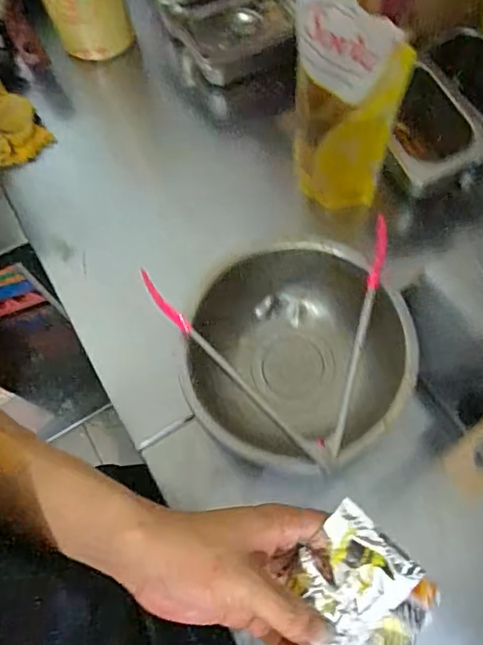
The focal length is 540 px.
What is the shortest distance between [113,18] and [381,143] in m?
0.435

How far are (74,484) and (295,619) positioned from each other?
0.156m

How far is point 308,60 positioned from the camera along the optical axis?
51.5cm

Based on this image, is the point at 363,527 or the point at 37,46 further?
the point at 37,46

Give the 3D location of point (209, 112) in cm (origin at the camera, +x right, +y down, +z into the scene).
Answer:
(-4.3, -32.0, 81.1)

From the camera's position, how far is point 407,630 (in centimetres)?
48.8

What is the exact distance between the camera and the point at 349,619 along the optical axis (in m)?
0.324

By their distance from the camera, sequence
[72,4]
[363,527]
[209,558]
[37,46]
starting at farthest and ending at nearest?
[37,46]
[72,4]
[363,527]
[209,558]

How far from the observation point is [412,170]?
22.21 inches

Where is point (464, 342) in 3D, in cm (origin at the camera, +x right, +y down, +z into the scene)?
(22.5, 2.0, 51.6)

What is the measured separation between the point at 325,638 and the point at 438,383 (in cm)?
29.7

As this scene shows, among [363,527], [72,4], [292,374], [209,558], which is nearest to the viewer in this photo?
[209,558]

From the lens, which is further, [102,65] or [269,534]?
[102,65]

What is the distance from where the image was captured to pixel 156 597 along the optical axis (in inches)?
13.24

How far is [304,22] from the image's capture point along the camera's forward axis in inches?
19.21

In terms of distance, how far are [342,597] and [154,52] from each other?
2.780 feet

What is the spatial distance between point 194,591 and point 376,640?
267 mm

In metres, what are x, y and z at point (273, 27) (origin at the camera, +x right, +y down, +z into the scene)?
(0.047, -0.401, 0.712)

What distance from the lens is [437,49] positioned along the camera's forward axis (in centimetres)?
63.3

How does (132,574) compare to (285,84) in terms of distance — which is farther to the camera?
(285,84)

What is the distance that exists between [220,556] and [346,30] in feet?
1.476

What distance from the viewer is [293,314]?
59.4 cm

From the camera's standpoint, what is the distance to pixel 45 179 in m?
0.747
